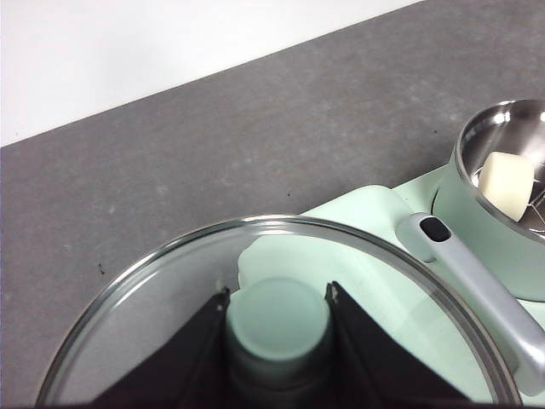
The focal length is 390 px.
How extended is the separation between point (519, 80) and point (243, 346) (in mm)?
651

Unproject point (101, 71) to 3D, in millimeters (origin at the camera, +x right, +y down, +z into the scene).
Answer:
(-251, -190, 551)

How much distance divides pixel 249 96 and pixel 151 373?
554mm

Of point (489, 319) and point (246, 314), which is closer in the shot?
point (246, 314)

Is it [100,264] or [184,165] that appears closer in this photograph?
[100,264]

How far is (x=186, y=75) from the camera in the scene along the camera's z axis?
0.619 m

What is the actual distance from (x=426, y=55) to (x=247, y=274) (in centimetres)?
59.9

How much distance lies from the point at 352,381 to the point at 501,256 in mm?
258

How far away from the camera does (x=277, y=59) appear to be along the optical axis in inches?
25.65

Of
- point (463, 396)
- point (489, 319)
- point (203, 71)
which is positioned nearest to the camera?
point (463, 396)

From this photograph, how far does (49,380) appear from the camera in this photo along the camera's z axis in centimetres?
14.1

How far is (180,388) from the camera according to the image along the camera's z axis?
8.1 cm

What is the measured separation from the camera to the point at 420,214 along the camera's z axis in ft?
0.996

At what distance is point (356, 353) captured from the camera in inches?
3.62

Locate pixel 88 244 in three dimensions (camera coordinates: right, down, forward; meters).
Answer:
(-0.223, 0.046, 0.457)

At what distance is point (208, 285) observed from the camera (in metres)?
0.169

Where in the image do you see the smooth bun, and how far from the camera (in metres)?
(506,183), 0.306 metres

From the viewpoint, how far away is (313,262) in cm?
17.6
